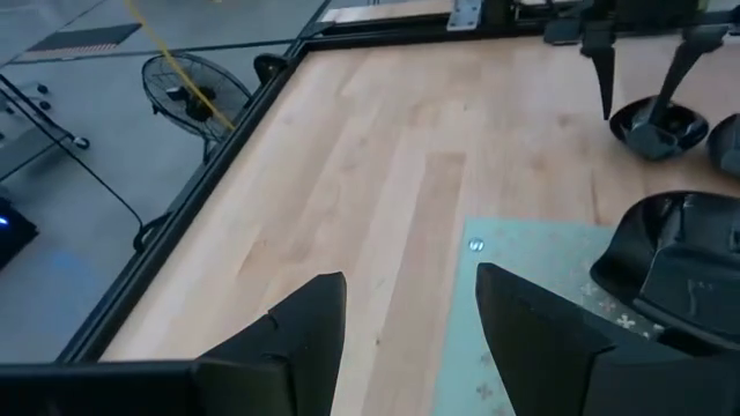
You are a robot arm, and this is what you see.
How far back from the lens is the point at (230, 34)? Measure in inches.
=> 129.2 inches
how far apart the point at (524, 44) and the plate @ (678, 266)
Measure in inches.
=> 20.3 inches
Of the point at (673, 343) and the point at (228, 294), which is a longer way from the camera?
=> the point at (228, 294)
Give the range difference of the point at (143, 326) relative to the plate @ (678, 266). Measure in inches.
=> 8.8 inches
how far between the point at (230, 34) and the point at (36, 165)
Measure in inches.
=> 70.8 inches
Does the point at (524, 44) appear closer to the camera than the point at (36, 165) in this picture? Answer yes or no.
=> yes
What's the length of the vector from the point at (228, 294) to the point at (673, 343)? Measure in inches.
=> 15.5 inches
